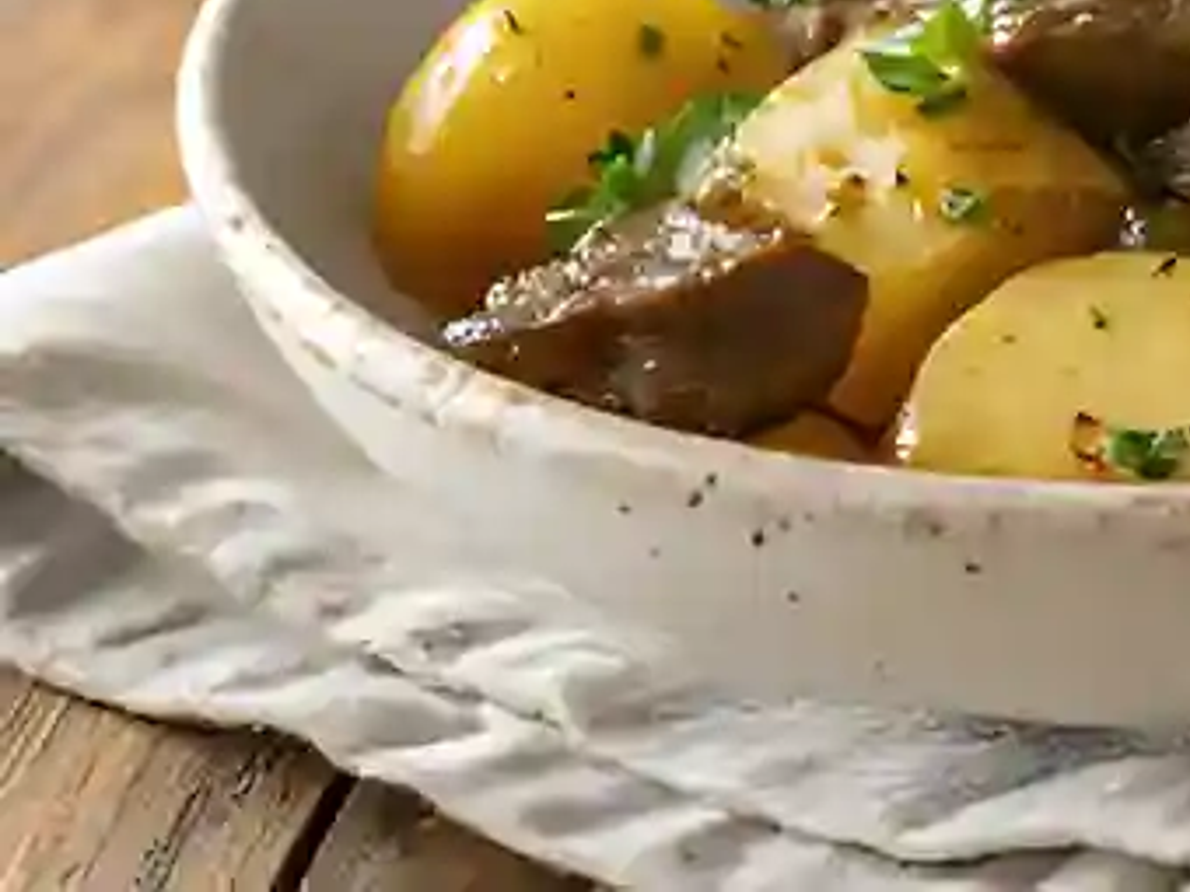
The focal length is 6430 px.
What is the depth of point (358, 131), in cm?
79.2
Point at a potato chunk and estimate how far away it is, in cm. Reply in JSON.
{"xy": [1142, 379], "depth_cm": 68.8}
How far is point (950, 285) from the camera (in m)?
0.722
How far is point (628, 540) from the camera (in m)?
0.665
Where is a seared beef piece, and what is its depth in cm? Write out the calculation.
Pixel: (673, 323)
Edge pixels: (442, 334), (859, 316)
Span in pixels = sqrt((859 - 442)^2 + (334 - 316)^2) = 417 px
True span ≈ 4.5 cm
Distance from the camera = focal length * true span / span in pixels = 6430 * 4.5 / 417 = 69.4 cm
